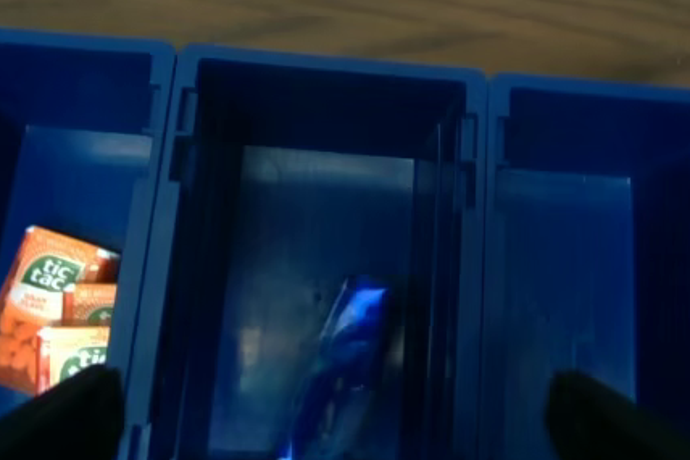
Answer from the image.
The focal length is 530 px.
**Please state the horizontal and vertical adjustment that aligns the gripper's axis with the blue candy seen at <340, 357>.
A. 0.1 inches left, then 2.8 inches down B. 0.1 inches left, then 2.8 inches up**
A

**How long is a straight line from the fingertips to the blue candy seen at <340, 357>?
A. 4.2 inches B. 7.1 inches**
A

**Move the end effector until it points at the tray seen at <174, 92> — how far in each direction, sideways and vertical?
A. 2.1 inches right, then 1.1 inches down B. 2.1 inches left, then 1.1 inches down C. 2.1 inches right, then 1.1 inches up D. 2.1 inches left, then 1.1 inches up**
D

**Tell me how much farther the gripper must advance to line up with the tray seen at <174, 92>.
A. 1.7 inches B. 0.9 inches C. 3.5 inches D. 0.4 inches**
C

